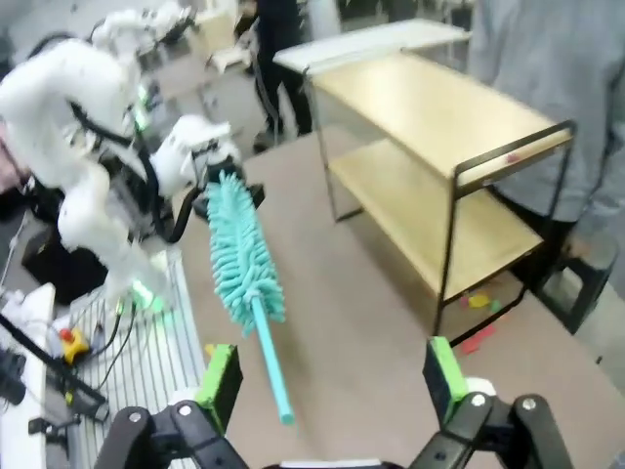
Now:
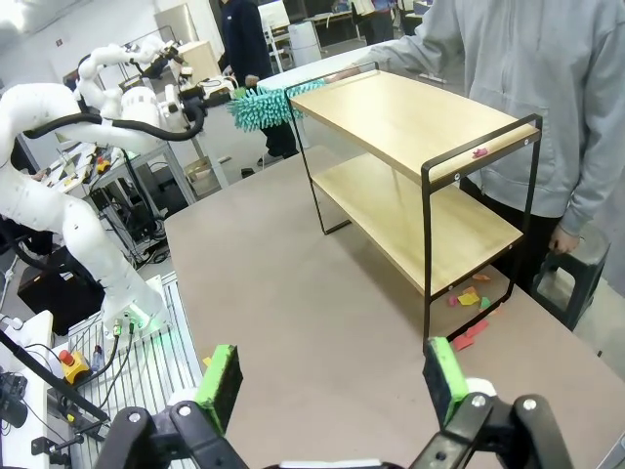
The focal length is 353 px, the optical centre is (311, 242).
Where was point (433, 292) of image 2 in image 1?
[447, 297]
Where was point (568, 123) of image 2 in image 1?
[595, 128]
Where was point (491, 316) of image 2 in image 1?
[501, 320]
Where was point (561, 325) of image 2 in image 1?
[571, 336]
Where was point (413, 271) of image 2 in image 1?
[427, 270]
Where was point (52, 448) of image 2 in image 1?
[48, 429]
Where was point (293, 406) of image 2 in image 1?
[295, 401]
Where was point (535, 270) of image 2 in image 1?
[544, 271]
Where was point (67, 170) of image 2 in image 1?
[76, 138]
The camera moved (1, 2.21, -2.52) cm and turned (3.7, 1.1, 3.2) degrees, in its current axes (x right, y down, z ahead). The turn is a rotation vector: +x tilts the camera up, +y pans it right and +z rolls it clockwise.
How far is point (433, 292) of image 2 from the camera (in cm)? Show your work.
Match in image 1: (447, 297)
Lens distortion: too large to triangulate
Estimated depth: about 46.3 cm
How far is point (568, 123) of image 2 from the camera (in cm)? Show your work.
Match in image 1: (595, 128)
Lens distortion: too large to triangulate
Estimated depth: about 55.4 cm
